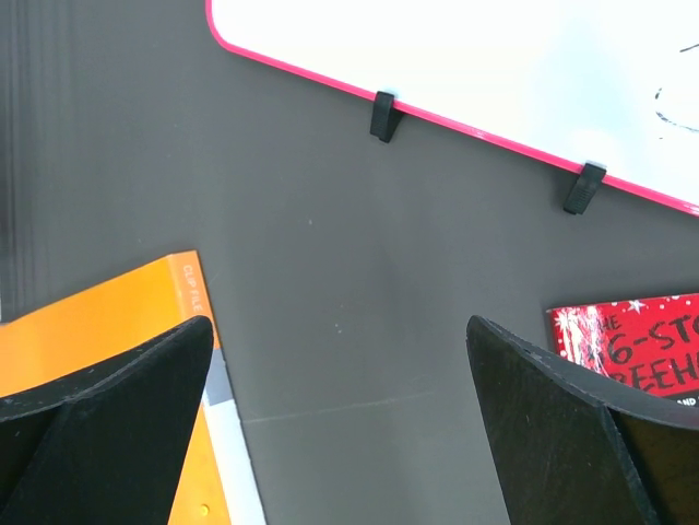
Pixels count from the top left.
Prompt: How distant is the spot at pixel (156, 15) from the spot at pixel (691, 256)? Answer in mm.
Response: 480

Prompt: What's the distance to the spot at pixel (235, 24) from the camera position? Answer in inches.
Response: 13.3

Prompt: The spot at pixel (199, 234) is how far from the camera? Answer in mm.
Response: 364

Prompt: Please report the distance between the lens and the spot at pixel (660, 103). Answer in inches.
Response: 9.1

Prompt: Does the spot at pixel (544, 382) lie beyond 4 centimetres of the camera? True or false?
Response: true

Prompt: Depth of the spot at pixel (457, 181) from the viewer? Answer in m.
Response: 0.312

